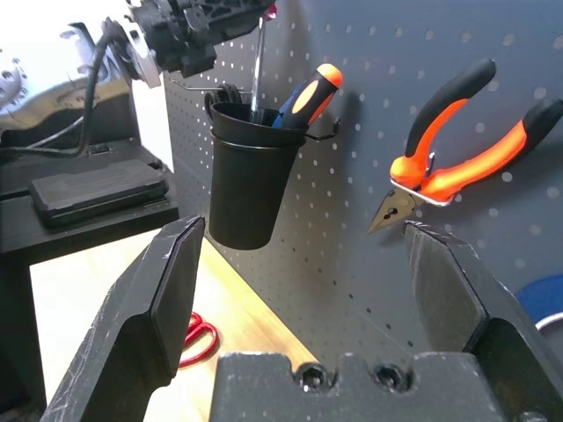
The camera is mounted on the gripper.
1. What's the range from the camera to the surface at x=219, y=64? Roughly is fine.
Close to 18 in.
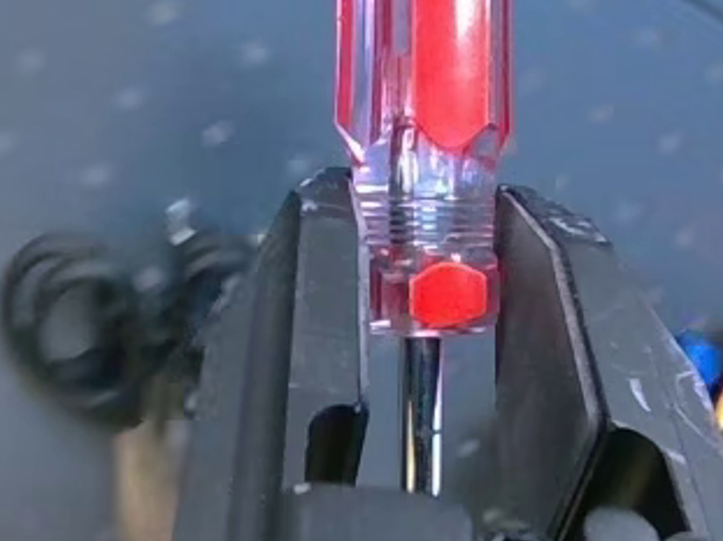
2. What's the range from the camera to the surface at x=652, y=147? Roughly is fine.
Close to 10 in.
